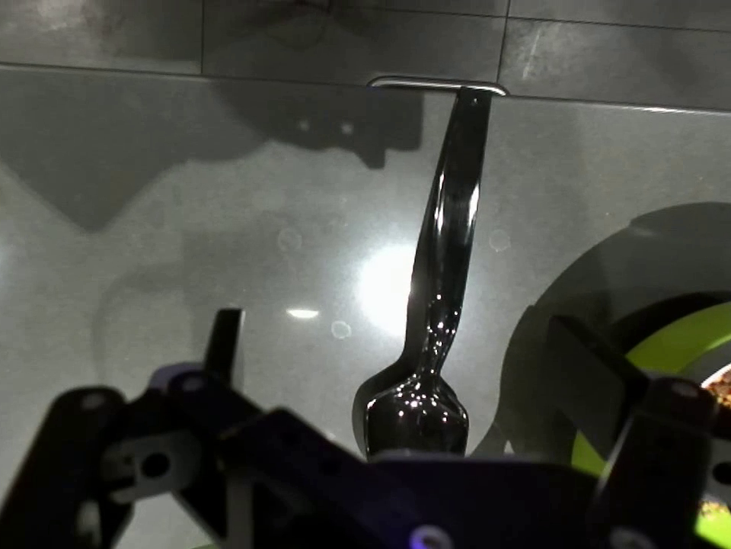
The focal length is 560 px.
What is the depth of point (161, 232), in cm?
29.9
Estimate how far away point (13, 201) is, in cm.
29.5
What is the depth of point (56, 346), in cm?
31.6
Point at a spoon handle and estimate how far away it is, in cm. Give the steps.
Position in the image: (440, 271)
Endpoints: (425, 374), (467, 88)
Apparent size = sqrt((467 - 425)^2 + (374 - 88)^2) = 289 px
Physical size ≈ 15.1 cm
Distance from the camera = focal length * physical size / apparent size = 560 * 15.1 / 289 = 29.3 cm
